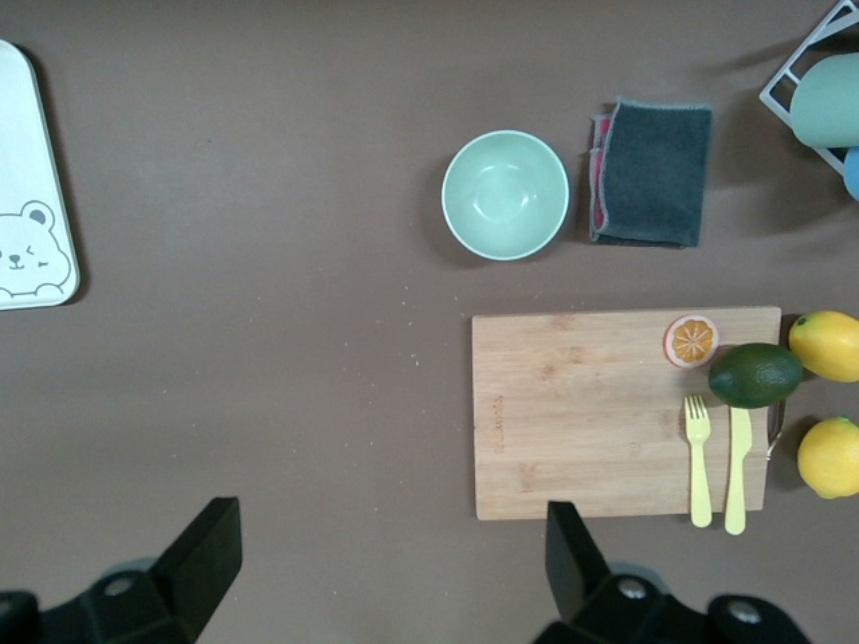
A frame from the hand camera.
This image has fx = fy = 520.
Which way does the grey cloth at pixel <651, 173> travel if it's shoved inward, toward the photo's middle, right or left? Left.
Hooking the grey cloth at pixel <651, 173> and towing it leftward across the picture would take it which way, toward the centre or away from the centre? Toward the centre.
